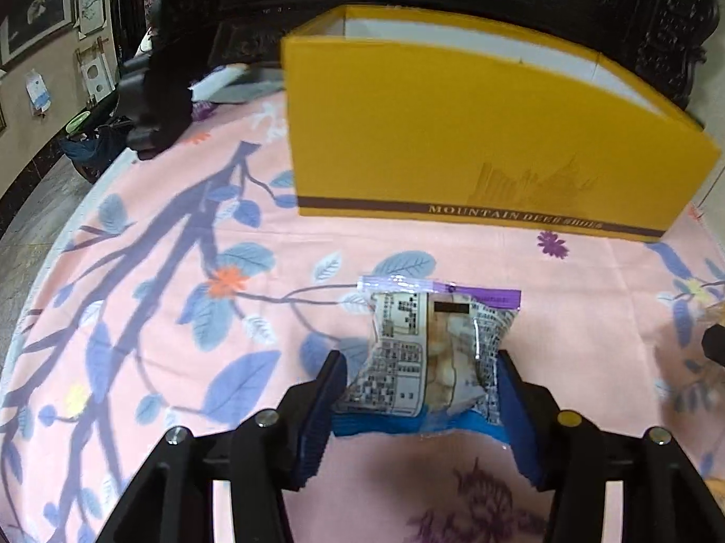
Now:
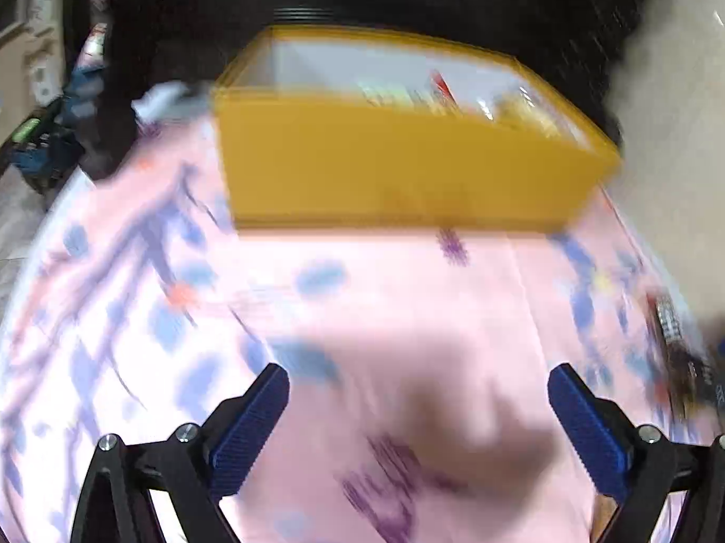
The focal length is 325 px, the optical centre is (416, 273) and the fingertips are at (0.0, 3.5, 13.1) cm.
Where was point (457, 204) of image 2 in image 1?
[552, 196]
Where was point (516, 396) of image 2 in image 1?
[621, 414]
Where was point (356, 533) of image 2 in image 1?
out of view
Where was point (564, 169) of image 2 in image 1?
[672, 155]
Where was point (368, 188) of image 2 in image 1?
[454, 166]
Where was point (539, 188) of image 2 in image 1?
[648, 183]
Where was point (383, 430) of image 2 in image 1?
[472, 459]
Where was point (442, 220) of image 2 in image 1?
[536, 217]
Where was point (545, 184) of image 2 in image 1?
[654, 178]
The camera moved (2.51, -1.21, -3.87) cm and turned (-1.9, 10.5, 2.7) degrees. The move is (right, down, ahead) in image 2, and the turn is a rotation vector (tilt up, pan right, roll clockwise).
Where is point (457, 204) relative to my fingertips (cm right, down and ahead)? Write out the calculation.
Same point in image 1: (552, 196)
Lens distortion: too large to triangulate
Estimated depth ≈ 25.6 cm
Right of the camera ≈ 3.3 cm
Down from the camera ≈ -5.6 cm
Offset = (right, down, depth) − fingertips = (3.3, -5.6, 25.6) − (0.0, 3.5, 13.1) = (3.3, -9.1, 12.5) cm
Is that point where the fingertips would close? no
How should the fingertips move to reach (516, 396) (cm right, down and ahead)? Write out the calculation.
Same point in image 1: (621, 414)
Lens distortion: too large to triangulate
Estimated depth ≈ 21.2 cm
Right of the camera ≈ 7.1 cm
Down from the camera ≈ 8.8 cm
Offset = (right, down, depth) − fingertips = (7.1, 8.8, 21.2) − (0.0, 3.5, 13.1) = (7.1, 5.3, 8.1) cm
Is that point where the fingertips would close? no
